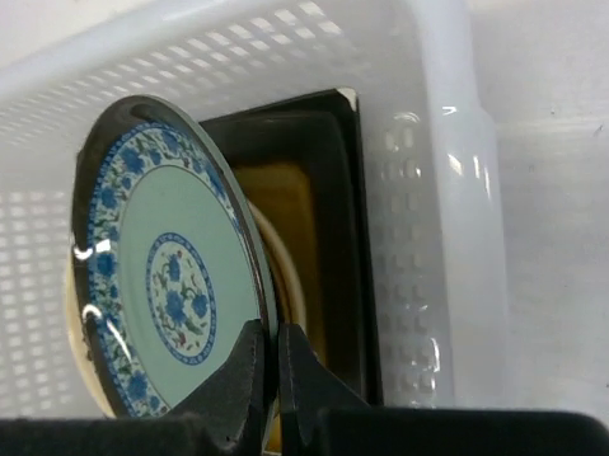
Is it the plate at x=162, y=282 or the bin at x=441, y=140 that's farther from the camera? plate
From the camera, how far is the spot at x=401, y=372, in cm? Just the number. 24.7
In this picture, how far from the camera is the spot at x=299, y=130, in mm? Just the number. 236
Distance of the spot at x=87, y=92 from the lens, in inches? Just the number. 9.3
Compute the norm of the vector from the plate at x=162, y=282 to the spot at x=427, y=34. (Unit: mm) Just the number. 132
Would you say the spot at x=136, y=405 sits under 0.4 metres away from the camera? yes
